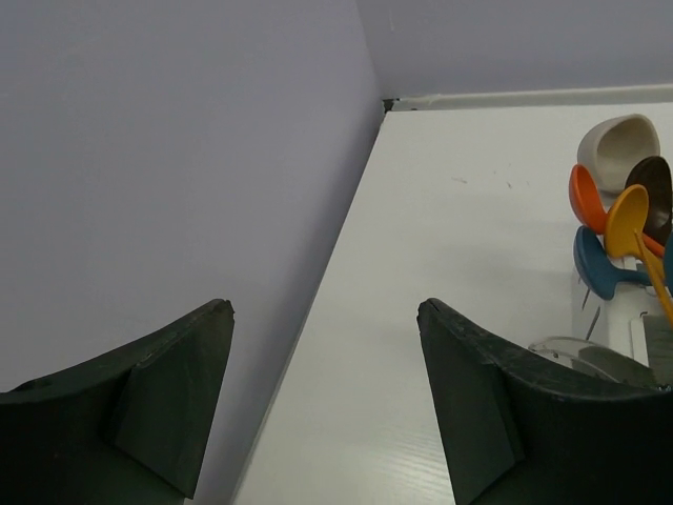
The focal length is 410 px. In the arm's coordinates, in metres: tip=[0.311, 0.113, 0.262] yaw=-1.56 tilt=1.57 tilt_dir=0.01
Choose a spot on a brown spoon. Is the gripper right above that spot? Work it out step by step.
Brown spoon: at (650, 173)
Where the gripper would land: (421, 460)
Error right in the picture: about 0.175 m
Error up in the picture: about 0.110 m
Picture right, in the arm's axes = (cos(yaw), sin(yaw)) = (cos(-1.56), sin(-1.56)) = (0.011, -1.000)
Picture up, in the arm's axes = (-sin(yaw), cos(yaw)) = (1.000, 0.011)
Move = error right * picture right + error up * picture up = 0.175 * (0.011, -1.000) + 0.110 * (1.000, 0.011) = (0.112, -0.174) m
New position = tip + move = (0.311, 0.113) + (0.112, -0.174) = (0.423, -0.061) m
Distance to move = sqrt(0.112^2 + (-0.174)^2) = 0.207 m
Lined up (within 0.02 m)? 0.207 >= 0.02, so no
